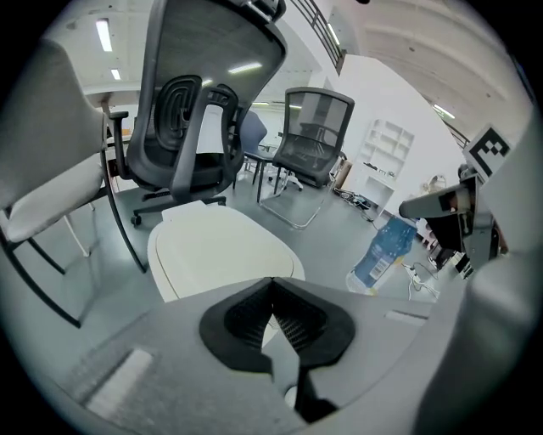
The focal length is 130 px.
Query: Between the spot at (367, 122) and the spot at (383, 251), which is nearer the lens?
Result: The spot at (383, 251), by the look of it.
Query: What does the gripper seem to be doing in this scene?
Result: possibly gripping a pale seat or lid
Query: depth from camera for the spot at (325, 228)
Result: Approximately 46.4 inches.
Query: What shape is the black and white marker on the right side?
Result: The marker is square.
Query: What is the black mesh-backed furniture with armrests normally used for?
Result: It is normally used for sitting on, such as at a desk.
